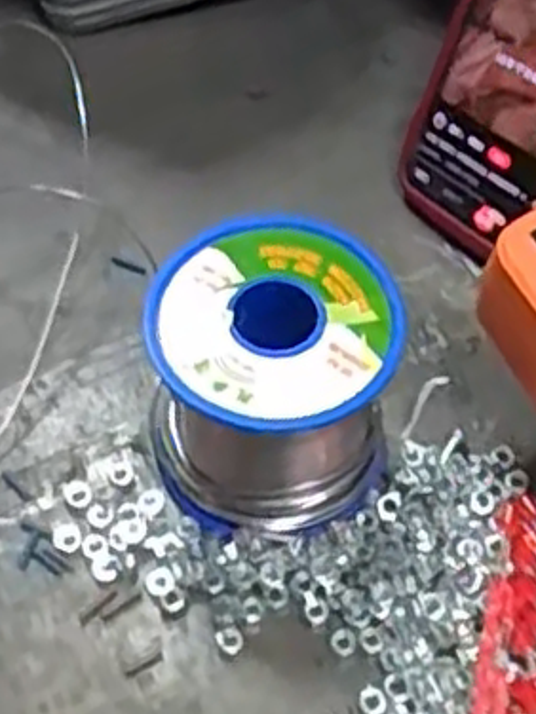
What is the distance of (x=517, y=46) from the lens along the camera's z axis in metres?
0.36

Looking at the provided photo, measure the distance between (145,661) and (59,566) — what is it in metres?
0.04

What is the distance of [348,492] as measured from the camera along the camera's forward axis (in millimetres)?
326

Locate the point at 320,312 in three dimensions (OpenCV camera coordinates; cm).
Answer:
(1.4, -1.2, 29.5)

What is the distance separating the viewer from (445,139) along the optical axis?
0.39 metres

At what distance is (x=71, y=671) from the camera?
0.996ft

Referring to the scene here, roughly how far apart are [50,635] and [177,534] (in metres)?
0.04

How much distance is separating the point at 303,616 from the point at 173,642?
35 millimetres

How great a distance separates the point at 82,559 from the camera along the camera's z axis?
12.59 inches

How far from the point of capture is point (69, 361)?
36.4cm

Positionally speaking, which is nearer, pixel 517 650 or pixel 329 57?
pixel 517 650

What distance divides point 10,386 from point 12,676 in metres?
0.09

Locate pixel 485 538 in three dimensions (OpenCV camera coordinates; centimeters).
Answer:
(6.0, 4.9, 31.8)

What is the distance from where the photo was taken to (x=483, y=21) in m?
0.36

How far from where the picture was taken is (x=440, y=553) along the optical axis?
0.31 metres

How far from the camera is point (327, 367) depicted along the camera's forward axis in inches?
11.28

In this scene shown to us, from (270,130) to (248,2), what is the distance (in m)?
0.07

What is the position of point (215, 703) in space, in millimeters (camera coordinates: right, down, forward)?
(-13, 87, 300)
